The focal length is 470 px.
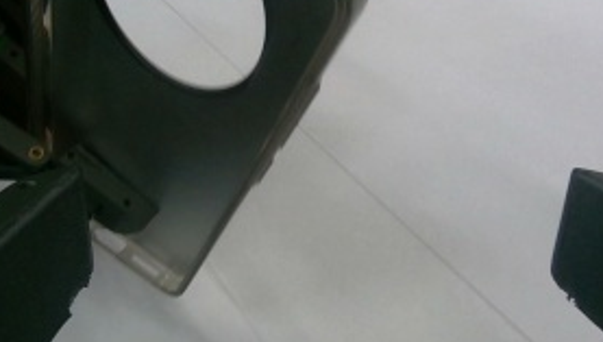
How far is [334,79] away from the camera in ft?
1.04

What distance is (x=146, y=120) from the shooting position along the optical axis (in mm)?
149

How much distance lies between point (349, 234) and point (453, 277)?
0.05 metres

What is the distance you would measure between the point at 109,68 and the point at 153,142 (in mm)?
27

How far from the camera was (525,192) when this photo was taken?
9.88 inches

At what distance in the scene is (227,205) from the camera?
15.5 centimetres

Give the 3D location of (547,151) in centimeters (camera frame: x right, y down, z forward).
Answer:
(13.3, -1.1, 26.4)

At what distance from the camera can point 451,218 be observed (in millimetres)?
247

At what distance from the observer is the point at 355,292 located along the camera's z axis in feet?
0.76

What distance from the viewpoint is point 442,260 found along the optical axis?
9.26 inches

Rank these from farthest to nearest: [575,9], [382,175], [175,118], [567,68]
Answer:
[575,9]
[567,68]
[382,175]
[175,118]

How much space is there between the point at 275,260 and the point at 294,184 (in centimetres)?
4.8

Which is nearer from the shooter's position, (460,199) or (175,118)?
(175,118)

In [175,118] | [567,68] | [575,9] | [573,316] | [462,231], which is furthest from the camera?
[575,9]

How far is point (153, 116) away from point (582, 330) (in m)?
0.20

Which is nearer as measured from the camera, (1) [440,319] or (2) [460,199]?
(1) [440,319]

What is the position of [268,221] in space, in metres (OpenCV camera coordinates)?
(-0.018, 0.027, 0.261)

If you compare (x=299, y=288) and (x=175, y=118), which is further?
(x=299, y=288)

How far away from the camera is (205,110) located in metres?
0.13

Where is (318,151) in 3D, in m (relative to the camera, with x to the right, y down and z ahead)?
(0.010, -0.012, 0.284)

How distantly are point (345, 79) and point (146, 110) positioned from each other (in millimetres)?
192

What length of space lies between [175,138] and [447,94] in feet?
0.66

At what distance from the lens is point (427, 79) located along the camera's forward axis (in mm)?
306
